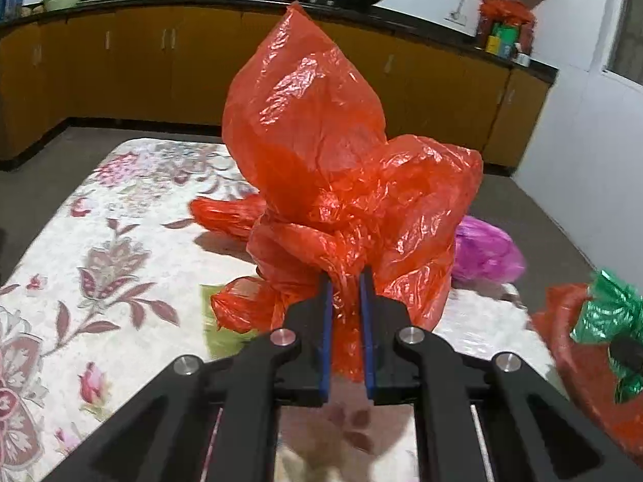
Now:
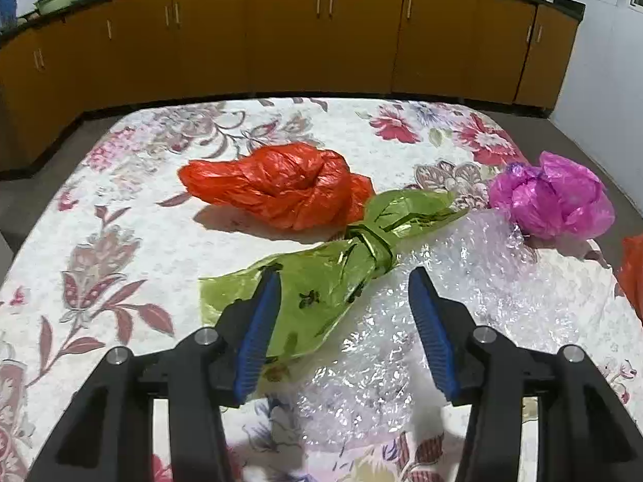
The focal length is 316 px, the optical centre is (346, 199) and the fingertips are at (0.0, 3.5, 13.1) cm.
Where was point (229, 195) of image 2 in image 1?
[226, 227]
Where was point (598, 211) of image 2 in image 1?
[509, 263]
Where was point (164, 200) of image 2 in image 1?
[168, 222]
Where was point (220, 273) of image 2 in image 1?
[214, 283]
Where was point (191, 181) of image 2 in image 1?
[198, 213]
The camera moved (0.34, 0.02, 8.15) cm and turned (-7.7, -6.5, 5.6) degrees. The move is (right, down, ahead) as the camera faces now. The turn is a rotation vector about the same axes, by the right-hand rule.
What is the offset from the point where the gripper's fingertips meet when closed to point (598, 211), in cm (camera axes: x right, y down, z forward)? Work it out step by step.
In image 1: (509, 263)
Lens distortion: too large to triangulate
Depth ≈ 19.2 cm
Right of the camera ≈ 20.2 cm
Down from the camera ≈ 1.0 cm
From the fingertips = (right, down, depth) - fingertips = (20.2, 1.0, 19.2) - (0.0, 3.5, 13.1) = (20.2, -2.5, 6.1) cm
Between the fingers? no
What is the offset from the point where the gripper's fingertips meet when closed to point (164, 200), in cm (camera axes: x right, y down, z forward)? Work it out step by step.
In image 1: (168, 222)
Lens distortion: large, but it mostly cancels out here
Without the rotation = (168, 222) rotated by (7.7, 6.5, -5.6) degrees = (214, 194)
Shift in x = 214 - 164 = 50 px
Pixels from centre = 214 - 346 = -132 px
Depth = (focal length · move right - pixels from centre · move ahead) / shift = (316 · 0.34 - (-132) · 8.15) / 50 = (107.44 - (-1075.8)) / 50 = 1183.24 / 50 = 23.7 cm
Right of the camera ≈ -15.4 cm
Down from the camera ≈ 0.1 cm
From the fingertips = (right, down, depth) - fingertips = (-15.4, 0.1, 23.7) - (0.0, 3.5, 13.1) = (-15.4, -3.4, 10.6) cm
Between the fingers? no
